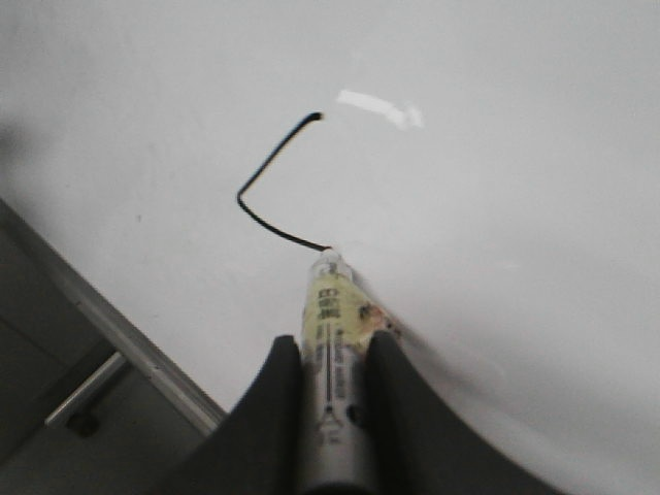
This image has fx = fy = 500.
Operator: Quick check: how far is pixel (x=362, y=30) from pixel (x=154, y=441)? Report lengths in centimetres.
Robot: 123.6 centimetres
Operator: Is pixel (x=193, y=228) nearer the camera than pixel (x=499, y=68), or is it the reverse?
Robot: Pixel (x=499, y=68)
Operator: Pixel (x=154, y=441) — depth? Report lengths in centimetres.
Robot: 119.5 centimetres
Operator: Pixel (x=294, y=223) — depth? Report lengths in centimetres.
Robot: 21.1 centimetres
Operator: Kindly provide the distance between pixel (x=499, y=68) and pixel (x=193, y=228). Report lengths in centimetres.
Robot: 16.5 centimetres
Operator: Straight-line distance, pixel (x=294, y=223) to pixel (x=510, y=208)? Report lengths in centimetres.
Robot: 9.1 centimetres
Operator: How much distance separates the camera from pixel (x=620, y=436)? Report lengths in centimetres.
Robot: 14.2 centimetres
